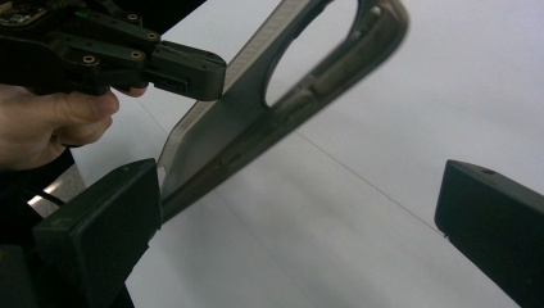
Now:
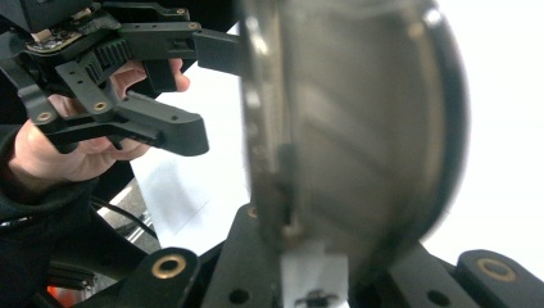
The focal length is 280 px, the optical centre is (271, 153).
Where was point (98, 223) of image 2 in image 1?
[26, 211]
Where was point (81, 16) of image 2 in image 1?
out of view
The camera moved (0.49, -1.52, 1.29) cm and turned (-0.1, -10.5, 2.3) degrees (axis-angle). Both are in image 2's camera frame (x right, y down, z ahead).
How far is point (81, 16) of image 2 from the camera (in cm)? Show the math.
In image 1: out of view, so can't triangulate
Estimated depth ≈ 15.3 cm
